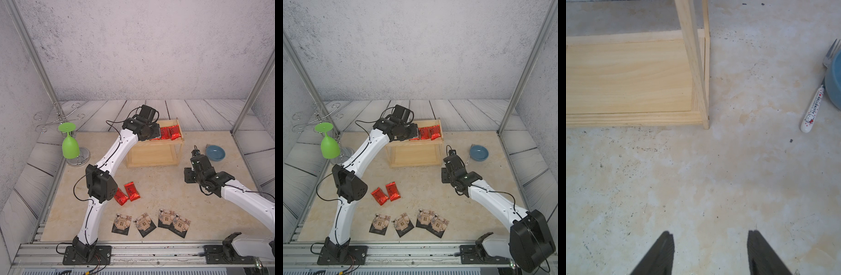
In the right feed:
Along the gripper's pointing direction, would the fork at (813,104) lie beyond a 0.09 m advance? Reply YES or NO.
YES

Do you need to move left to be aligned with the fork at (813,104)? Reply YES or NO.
NO

